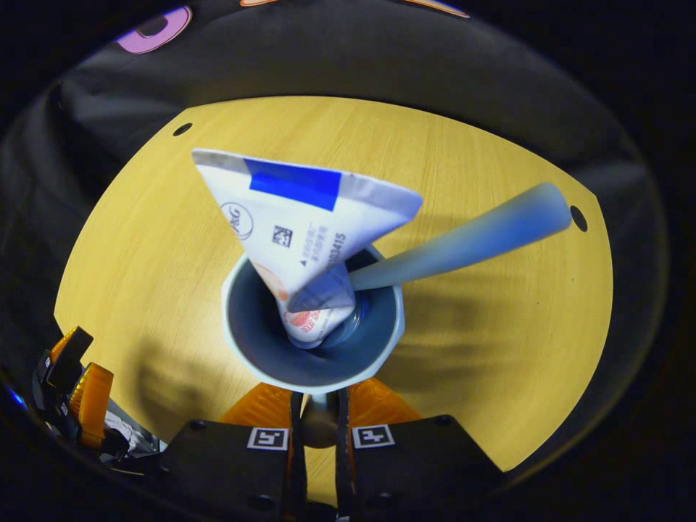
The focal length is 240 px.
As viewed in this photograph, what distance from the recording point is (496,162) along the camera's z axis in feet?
0.965

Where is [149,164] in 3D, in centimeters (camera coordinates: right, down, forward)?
(-41.3, -24.7, 32.0)

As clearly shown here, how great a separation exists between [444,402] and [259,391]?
0.617 ft

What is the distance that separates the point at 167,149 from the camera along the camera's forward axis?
332mm

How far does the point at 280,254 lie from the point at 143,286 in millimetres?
305

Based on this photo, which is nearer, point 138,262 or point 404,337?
point 404,337

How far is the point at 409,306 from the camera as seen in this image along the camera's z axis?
21.7 cm

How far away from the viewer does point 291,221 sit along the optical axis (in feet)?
0.172

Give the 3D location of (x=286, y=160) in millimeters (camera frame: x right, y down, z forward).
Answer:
(-82, -160, 290)

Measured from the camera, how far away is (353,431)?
60 mm

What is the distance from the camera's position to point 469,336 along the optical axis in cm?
20.3

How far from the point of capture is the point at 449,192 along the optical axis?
26.7 centimetres

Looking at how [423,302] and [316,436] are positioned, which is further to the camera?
[423,302]

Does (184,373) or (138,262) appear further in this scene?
(138,262)

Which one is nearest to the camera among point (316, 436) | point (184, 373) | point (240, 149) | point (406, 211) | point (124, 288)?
point (406, 211)

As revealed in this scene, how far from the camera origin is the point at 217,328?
206 millimetres

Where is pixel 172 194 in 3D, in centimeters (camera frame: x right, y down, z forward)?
(-27.1, -12.4, 27.7)

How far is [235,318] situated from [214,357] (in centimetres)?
17.1

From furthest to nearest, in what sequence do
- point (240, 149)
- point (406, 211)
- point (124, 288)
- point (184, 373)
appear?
point (240, 149) > point (124, 288) > point (184, 373) > point (406, 211)

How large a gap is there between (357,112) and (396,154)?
0.150 m

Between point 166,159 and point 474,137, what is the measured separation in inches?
23.22

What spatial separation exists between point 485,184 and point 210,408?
1.544 feet

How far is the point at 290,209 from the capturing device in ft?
0.167
